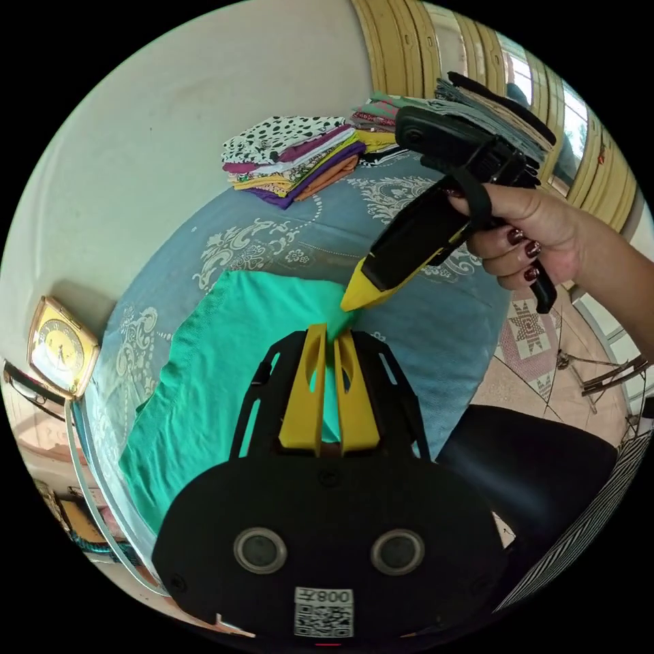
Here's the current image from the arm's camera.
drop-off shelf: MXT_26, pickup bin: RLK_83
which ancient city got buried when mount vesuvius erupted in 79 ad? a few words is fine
pompeii, along with herculaneum
the depth at the point at column 225, row 381, in millimetres?
305 mm
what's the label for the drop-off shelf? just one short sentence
The drop-off shelf is MXT_26.
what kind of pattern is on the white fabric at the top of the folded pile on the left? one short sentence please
It has black spots scattered over a white background.
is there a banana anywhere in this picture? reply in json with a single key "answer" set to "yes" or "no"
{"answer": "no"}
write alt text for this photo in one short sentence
Two black and yellow grippers handle a green cloth on a patterned blue tablecloth, with stacks of folded fabric behind.
